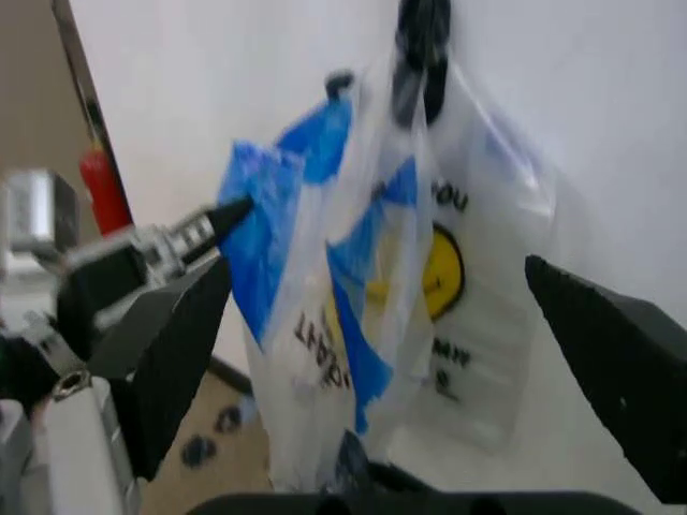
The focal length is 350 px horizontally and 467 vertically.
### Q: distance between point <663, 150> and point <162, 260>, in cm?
~40.1cm

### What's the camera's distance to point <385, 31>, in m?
It's about 0.389m away.

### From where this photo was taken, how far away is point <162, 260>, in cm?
That's 24.2cm.

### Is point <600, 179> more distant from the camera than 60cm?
no

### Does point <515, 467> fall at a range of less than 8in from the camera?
no

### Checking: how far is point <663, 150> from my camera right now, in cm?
28.8cm or so.

